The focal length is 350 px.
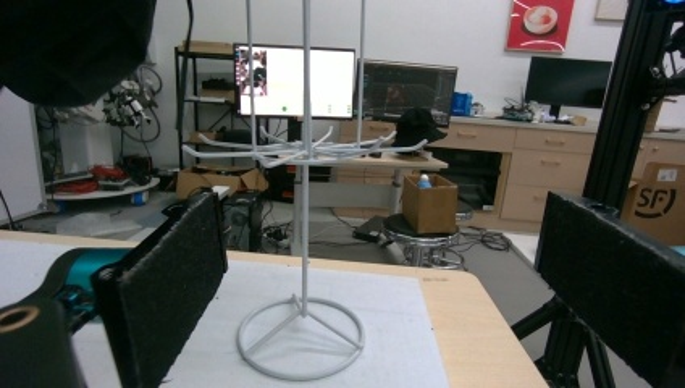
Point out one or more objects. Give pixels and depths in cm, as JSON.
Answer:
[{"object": "stand", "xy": [302, 332], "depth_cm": 38.8}]

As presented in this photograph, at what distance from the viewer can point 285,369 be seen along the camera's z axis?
333 mm

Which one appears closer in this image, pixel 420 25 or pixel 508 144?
pixel 508 144

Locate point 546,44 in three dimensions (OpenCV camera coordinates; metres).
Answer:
(1.784, -1.299, 3.043)

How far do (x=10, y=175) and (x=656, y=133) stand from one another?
432.6 centimetres

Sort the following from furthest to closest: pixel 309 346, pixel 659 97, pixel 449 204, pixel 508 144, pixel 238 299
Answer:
pixel 508 144 > pixel 449 204 > pixel 659 97 > pixel 238 299 > pixel 309 346

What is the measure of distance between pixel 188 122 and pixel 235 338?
134.56 inches

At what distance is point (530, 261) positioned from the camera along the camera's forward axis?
2167mm

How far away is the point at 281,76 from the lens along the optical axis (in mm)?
1808

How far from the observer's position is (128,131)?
3.343 meters

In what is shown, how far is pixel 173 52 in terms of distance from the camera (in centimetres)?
323.6

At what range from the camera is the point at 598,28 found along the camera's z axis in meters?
2.986

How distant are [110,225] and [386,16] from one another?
269.7 centimetres

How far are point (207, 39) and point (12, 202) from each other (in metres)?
1.989

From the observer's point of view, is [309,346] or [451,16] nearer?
[309,346]

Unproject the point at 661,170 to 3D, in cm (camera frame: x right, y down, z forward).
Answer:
(202.2, -14.4, 220.9)

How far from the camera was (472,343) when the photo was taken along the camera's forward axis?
1.347ft

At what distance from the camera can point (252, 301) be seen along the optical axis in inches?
17.41
